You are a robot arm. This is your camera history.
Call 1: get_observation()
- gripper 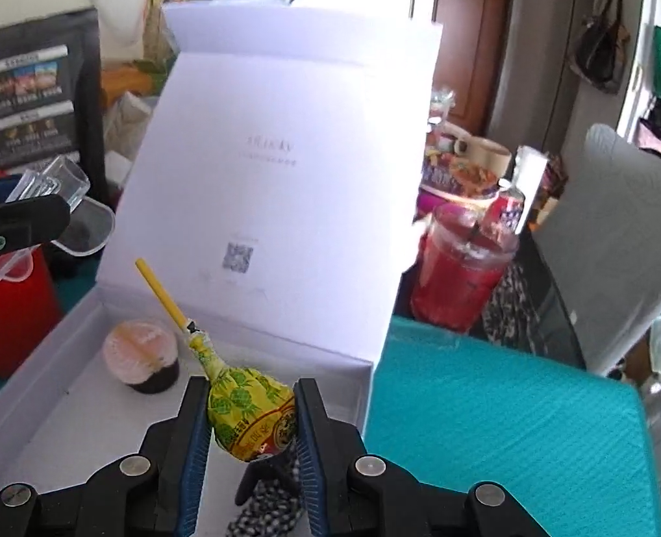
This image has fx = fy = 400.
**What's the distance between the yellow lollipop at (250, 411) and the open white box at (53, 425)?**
22.9 cm

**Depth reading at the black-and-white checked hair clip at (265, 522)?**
18.7 cm

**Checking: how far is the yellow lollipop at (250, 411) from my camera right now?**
10.1 cm

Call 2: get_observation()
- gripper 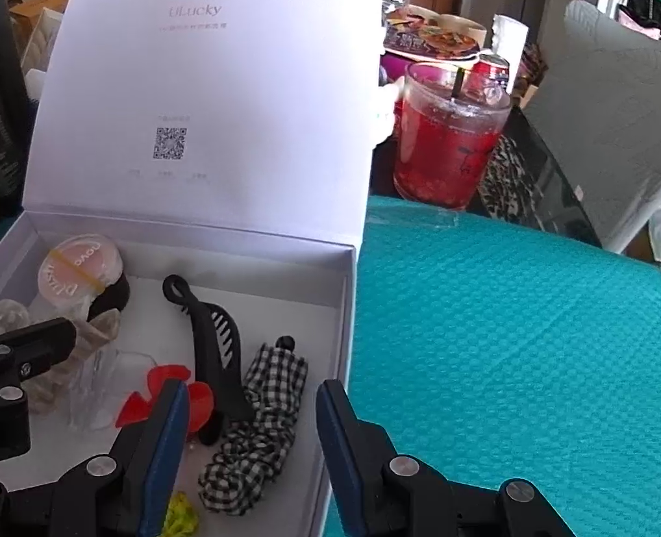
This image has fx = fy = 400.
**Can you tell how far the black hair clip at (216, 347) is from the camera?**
18.9 cm

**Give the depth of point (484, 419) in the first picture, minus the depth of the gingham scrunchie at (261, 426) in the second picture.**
12.2 cm

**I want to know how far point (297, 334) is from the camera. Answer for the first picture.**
26.4 cm

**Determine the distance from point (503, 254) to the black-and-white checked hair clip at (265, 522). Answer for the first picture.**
27.1 cm

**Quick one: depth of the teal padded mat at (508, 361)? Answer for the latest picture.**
23.4 cm

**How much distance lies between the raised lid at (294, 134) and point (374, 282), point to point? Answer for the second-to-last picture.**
12.4 cm

